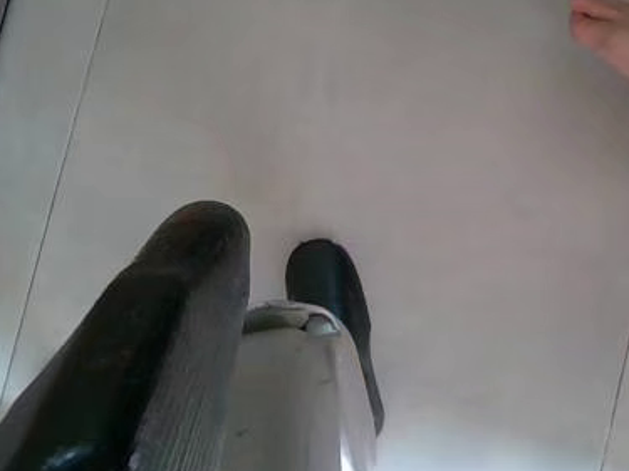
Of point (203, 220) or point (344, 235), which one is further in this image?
point (344, 235)

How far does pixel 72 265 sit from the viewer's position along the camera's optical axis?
26.79 inches

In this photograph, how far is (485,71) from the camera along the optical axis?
2.054 feet

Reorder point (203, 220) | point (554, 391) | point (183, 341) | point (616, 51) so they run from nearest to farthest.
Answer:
point (183, 341) → point (203, 220) → point (616, 51) → point (554, 391)

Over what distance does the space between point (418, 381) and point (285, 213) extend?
200 millimetres

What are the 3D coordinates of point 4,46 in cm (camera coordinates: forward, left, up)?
(69.3, 31.0, 19.1)

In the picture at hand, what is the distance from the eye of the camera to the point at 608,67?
612 mm

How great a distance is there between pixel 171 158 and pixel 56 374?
620 millimetres

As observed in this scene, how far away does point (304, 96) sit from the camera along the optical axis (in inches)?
25.55

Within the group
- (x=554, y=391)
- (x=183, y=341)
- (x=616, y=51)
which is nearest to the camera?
(x=183, y=341)

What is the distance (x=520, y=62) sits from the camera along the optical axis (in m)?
0.62

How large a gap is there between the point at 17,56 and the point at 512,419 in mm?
597

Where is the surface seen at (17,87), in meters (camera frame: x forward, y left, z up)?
(0.691, 0.295, 0.148)

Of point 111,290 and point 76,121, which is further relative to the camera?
point 76,121

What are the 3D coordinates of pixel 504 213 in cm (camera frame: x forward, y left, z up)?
(62.3, -17.8, 2.1)

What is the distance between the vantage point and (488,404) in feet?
2.06

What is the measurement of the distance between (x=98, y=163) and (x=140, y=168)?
0.140ft

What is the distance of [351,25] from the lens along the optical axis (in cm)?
64.4

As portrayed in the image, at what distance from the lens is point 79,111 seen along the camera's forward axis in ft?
2.24

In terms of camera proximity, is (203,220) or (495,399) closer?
(203,220)

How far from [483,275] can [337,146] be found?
0.604 feet

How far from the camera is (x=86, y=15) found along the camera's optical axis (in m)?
0.68
